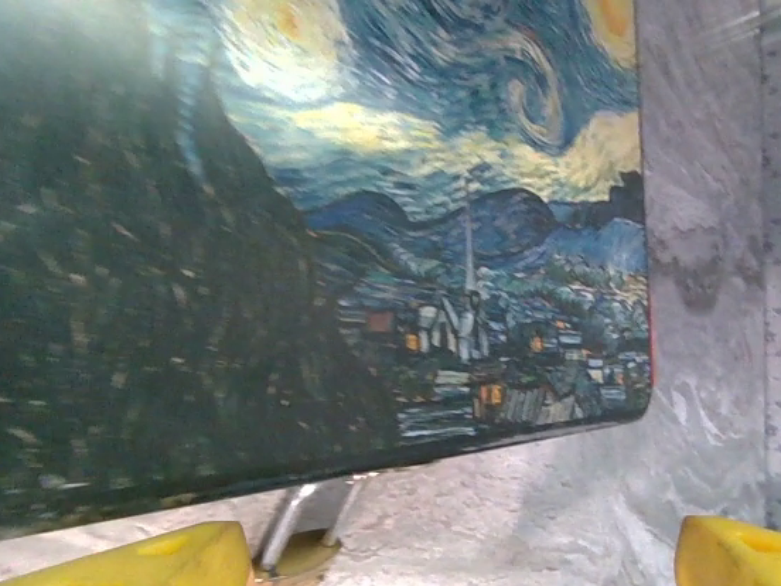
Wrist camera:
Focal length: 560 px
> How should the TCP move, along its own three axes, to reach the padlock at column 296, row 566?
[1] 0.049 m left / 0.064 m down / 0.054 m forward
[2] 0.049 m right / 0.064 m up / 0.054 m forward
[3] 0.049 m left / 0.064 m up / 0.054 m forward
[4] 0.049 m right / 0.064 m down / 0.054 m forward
[1]
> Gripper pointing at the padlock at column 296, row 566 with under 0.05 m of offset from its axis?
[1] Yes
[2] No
[2]
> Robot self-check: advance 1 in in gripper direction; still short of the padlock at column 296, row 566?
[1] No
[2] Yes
[2]
